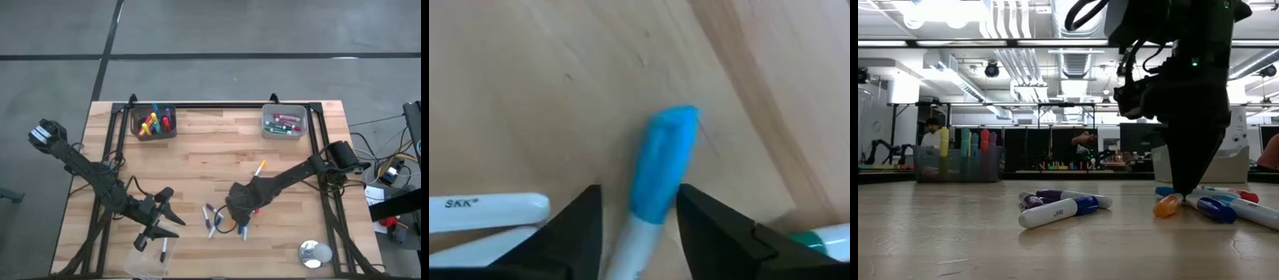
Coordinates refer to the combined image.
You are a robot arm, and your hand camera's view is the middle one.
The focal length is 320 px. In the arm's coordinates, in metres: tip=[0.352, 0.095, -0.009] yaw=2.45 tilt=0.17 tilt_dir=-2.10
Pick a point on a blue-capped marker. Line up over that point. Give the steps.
Blue-capped marker: at (659, 174)
Going straight down, the gripper lands at: (647, 201)
Offset right in the picture ~ 0.003 m
Offset up in the picture ~ 0.013 m
Picture right, in the arm's axes = (cos(yaw), sin(yaw)) = (cos(2.45), sin(2.45)) = (-0.770, 0.638)
Picture up, in the arm's axes = (-sin(yaw), cos(yaw)) = (-0.638, -0.770)
Move = offset right * picture right + offset up * picture up = 0.003 * (-0.770, 0.638) + 0.013 * (-0.638, -0.770) = (-0.011, -0.008) m
Target = tip + move = (0.352, 0.095) + (-0.011, -0.008) = (0.341, 0.087) m
Length of the move = sqrt((-0.011)**2 + (-0.008)**2) = 0.014 m
Lined up already (within 0.02 m)? 0.014 < 0.02, so yes
